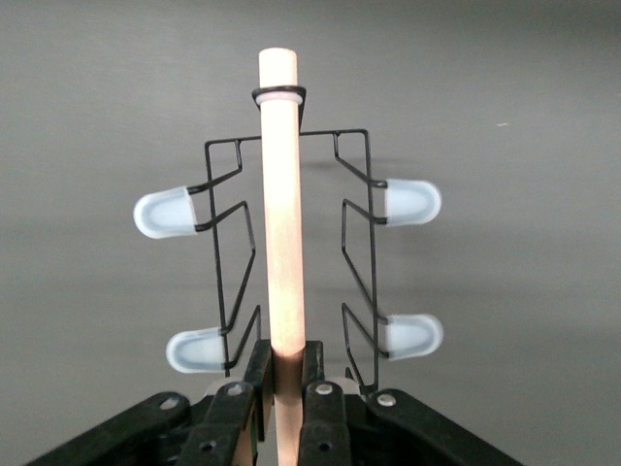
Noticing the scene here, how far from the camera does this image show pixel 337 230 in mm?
444

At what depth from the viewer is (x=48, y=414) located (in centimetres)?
49.8

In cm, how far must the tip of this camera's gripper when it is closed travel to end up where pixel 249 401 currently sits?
5.2

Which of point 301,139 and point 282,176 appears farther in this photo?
point 301,139

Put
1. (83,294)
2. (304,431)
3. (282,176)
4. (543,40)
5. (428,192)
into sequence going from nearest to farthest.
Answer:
(304,431), (282,176), (428,192), (543,40), (83,294)

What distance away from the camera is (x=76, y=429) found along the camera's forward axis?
0.500 m

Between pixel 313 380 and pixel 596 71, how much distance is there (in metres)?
0.472

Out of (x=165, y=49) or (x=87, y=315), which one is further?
(x=87, y=315)

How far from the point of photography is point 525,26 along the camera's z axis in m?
0.395

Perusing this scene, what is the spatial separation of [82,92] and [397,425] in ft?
1.526

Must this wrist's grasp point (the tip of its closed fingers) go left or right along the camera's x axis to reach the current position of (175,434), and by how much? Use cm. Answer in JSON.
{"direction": "left", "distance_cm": 2.9}

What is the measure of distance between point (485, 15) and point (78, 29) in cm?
43.2

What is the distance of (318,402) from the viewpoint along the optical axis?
11.2cm

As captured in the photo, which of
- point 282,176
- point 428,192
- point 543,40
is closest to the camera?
point 282,176

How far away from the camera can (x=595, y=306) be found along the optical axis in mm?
466

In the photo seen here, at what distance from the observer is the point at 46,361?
18.98 inches

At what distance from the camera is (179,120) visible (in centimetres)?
41.7

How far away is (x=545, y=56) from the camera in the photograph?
402mm

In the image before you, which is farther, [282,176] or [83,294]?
[83,294]

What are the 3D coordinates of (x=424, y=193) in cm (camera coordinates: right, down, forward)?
(4.7, -1.8, 15.8)

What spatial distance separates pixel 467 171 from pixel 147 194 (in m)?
0.374

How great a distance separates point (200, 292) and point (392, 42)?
360 mm

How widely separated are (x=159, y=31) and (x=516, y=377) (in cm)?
59.4

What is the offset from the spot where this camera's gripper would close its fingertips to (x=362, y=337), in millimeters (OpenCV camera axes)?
(72, 64, 310)

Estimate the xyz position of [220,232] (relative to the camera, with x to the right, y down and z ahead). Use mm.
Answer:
(-109, -6, 444)

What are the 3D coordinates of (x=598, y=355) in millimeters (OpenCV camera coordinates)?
(367, 153, 481)

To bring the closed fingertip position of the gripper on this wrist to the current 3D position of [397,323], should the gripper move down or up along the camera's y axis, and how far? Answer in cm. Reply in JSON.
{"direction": "up", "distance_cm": 2.4}
